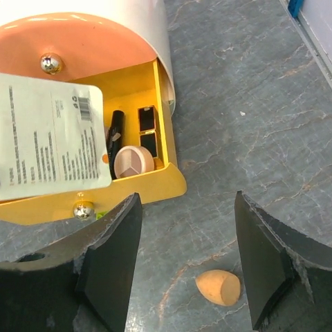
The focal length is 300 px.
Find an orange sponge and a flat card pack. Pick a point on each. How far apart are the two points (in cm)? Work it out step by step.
Orange sponge: at (218, 287), depth ≈ 35.1 cm
Flat card pack: at (34, 138), depth ≈ 24.0 cm
Difference across the image ≈ 22.9 cm
Depth difference = 35.1 - 24.0 = 11.1 cm
Total distance = sqrt(difference across the image^2 + depth difference^2) = sqrt(22.9^2 + 11.1^2) = 25.4 cm
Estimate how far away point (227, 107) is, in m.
0.505
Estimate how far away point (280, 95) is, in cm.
49.5
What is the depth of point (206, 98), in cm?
52.1
